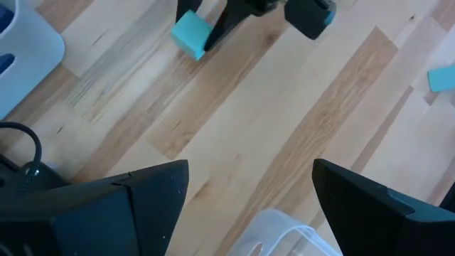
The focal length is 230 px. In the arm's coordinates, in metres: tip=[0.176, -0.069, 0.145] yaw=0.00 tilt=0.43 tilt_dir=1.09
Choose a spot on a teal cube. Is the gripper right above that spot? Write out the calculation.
Teal cube: pixel (190, 32)
Where the gripper would land: (210, 150)
Offset right in the picture ≈ -0.025 m
Offset up in the picture ≈ 0.116 m
Picture right, in the arm's axes = (cos(yaw), sin(yaw)) = (cos(0.00), sin(0.00)) = (1.000, 0.000)
Picture up, in the arm's axes = (-sin(yaw), cos(yaw)) = (0.000, 1.000)
Move = offset right × picture right + offset up × picture up = -0.025 × (1.000, 0.000) + 0.116 × (0.000, 1.000) = (-0.025, 0.116) m
Goal = tip + move = (0.176, -0.069) + (-0.025, 0.116) = (0.151, 0.047) m
Length of the move = √((-0.025)² + 0.116²) = 0.119 m
Lined up (within 0.02 m)? 0.119 ≥ 0.02, so no
